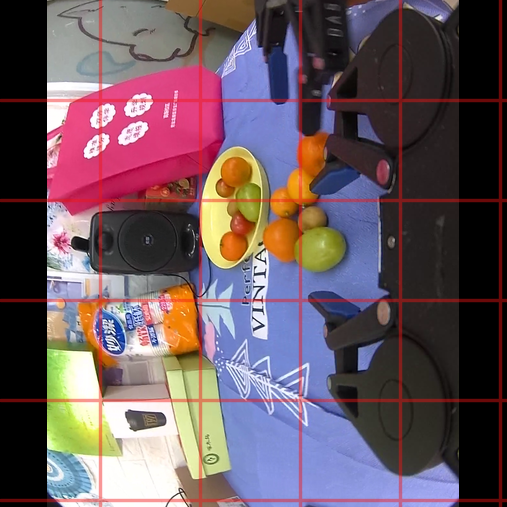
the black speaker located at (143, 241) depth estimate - 430 mm
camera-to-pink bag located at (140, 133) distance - 407 mm
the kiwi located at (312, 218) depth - 208 mm
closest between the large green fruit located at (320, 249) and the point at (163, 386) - the large green fruit located at (320, 249)
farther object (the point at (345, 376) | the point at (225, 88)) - the point at (225, 88)
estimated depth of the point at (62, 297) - 423 mm
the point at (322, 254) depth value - 184 mm
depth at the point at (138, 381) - 473 mm
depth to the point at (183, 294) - 487 mm
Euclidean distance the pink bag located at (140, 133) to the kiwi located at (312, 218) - 408 mm
